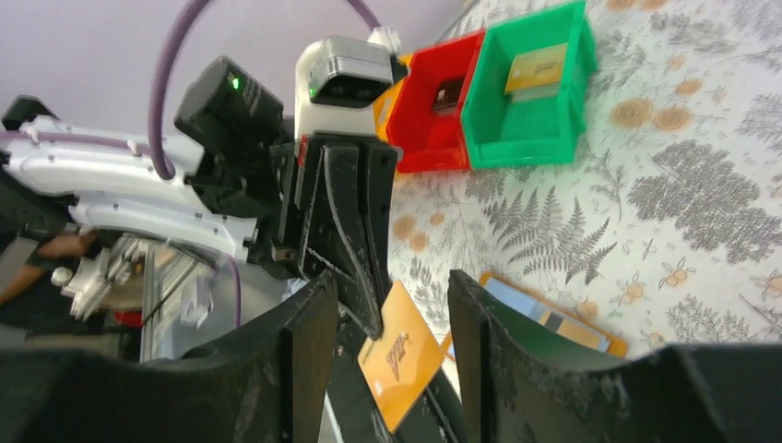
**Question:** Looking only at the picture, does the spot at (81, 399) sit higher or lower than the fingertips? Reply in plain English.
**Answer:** The spot at (81, 399) is lower in the picture.

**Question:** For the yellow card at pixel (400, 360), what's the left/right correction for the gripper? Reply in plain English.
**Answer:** Should be 0.4 centimeters right.

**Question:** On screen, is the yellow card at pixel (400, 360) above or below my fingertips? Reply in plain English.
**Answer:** In the shot, the yellow card at pixel (400, 360) is below the fingertips.

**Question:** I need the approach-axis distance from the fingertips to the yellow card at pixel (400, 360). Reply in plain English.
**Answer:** Roughly 0.6 centimeters ahead of the tips.

